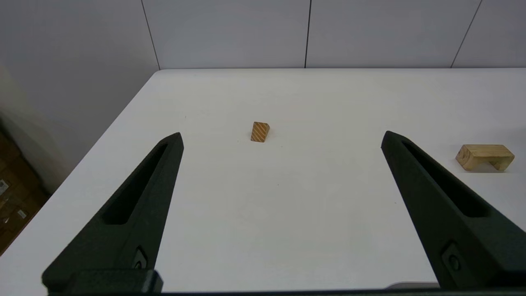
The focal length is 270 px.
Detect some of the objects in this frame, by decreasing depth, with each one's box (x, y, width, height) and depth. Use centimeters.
brown cardboard box: [28, 188, 21, 20], 105.3 cm
brown cardboard box: [0, 197, 41, 36], 98.4 cm
brown cardboard box: [0, 157, 39, 60], 96.4 cm
brown cardboard box: [0, 143, 20, 28], 92.9 cm
small wooden block: [251, 122, 19, 20], 46.5 cm
small wooden block: [456, 145, 58, 26], 39.3 cm

